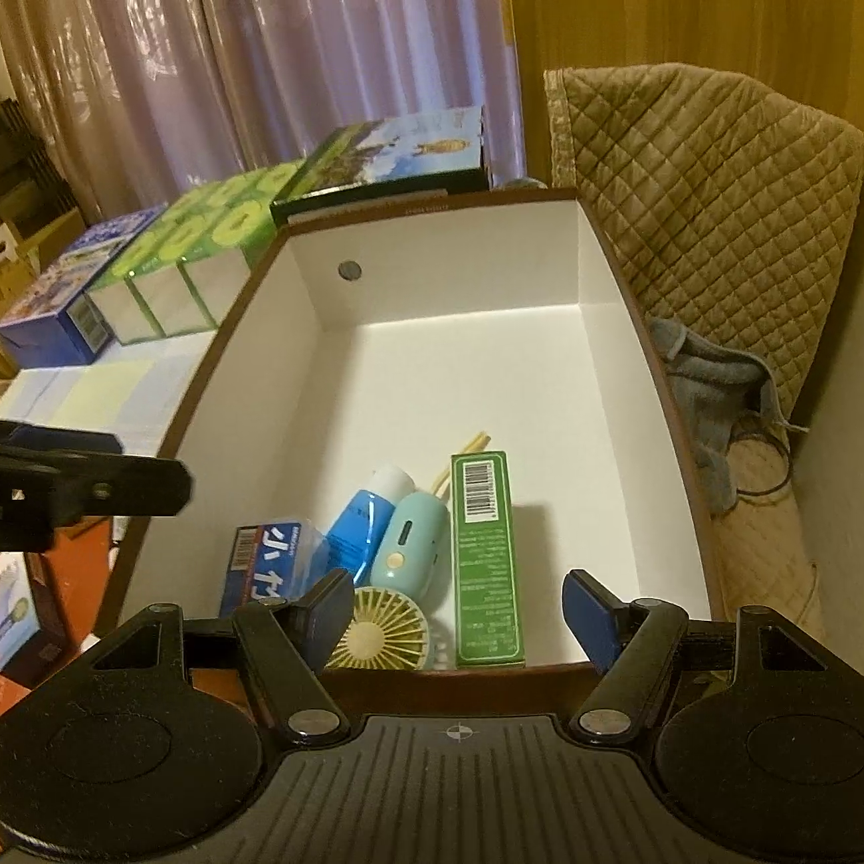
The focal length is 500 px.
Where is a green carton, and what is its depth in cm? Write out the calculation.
Position in the image: (485, 555)
Edge pixels: (452, 560), (515, 557)
Span in the image = √((515 − 452)² + (560 − 557)²) = 63 px
True span ≈ 2.9 cm
Distance from the camera = focal length × true span ÷ span in the image = 500 × 2.9 ÷ 63 = 23.0 cm
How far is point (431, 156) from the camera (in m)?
0.398
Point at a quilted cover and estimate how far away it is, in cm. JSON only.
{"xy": [713, 213], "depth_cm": 49.5}
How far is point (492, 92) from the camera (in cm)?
112.9
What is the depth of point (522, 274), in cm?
40.0
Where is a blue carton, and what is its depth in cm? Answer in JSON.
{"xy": [72, 296], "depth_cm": 46.2}
